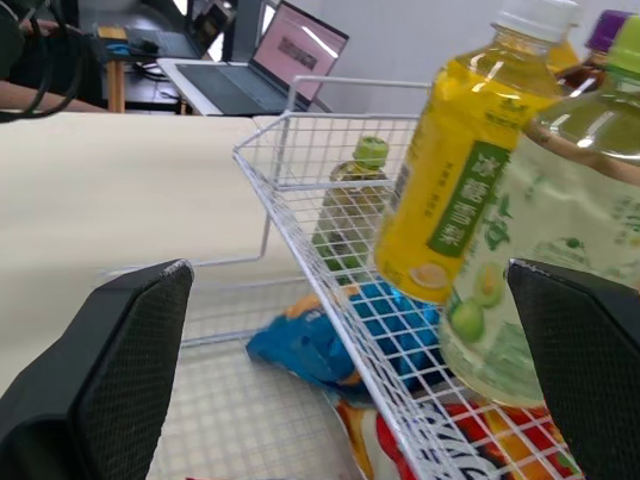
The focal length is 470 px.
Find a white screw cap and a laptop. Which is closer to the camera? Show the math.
White screw cap: pixel (533, 13), depth ≈ 18.2 cm
Laptop: pixel (299, 44), depth ≈ 121.3 cm
Depths: 18.2 < 121.3
Closer: white screw cap
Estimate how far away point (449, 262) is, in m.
0.224
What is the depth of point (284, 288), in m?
0.430
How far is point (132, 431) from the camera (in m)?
0.070
